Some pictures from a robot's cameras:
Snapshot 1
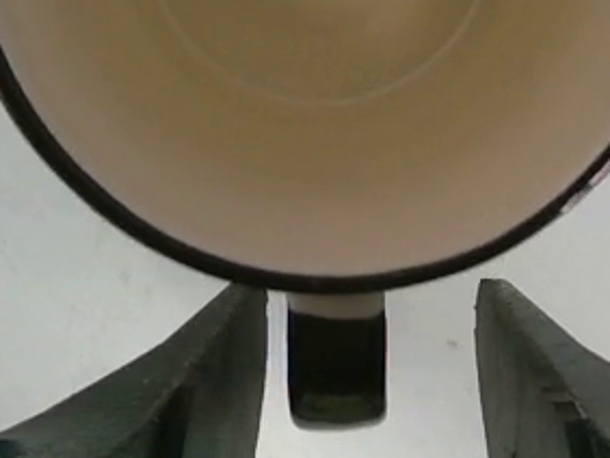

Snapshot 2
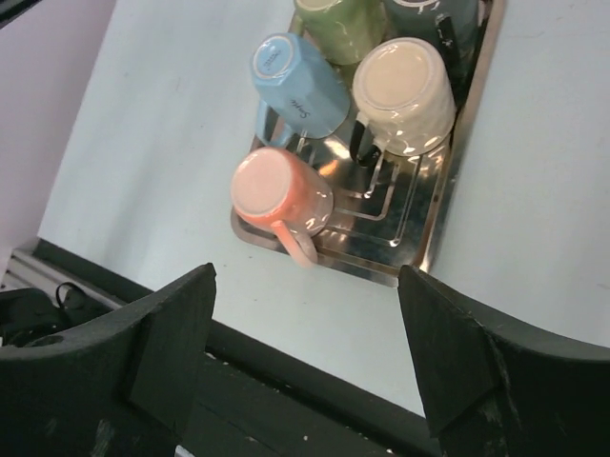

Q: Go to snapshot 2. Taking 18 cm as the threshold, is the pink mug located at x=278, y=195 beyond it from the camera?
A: yes
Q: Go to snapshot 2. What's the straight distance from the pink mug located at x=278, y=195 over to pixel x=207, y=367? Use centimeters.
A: roughly 25.2 cm
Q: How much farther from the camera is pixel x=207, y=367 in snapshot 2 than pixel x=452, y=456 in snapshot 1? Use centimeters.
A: 25.1 cm
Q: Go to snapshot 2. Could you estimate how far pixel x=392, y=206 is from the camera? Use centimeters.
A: roughly 40.1 cm
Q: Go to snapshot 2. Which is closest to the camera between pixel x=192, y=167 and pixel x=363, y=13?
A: pixel x=363, y=13
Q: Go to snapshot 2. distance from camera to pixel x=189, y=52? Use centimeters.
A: roughly 59.4 cm
